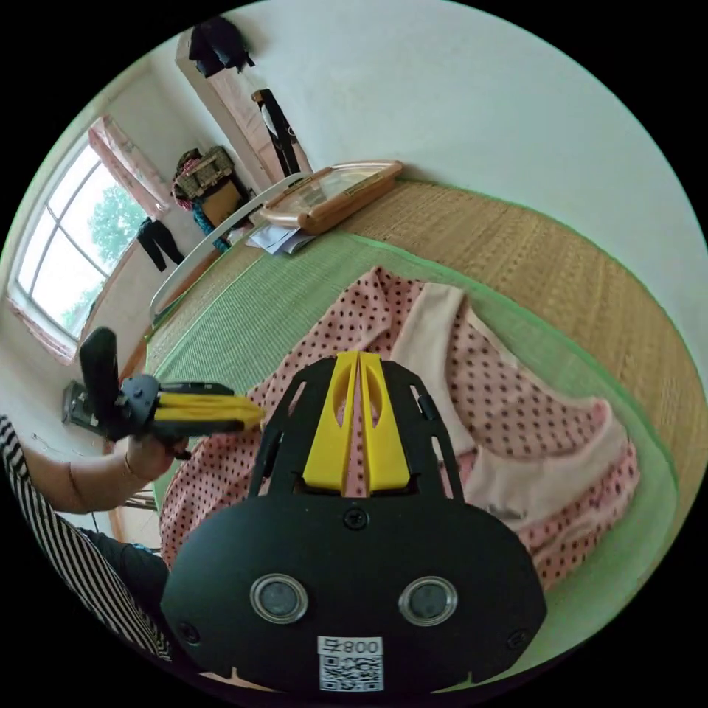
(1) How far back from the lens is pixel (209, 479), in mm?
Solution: 280
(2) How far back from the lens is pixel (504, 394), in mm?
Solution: 208
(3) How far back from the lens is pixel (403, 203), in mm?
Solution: 439
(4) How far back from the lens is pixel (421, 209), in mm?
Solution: 408
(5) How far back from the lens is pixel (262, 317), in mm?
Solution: 408
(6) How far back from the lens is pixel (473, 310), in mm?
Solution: 268
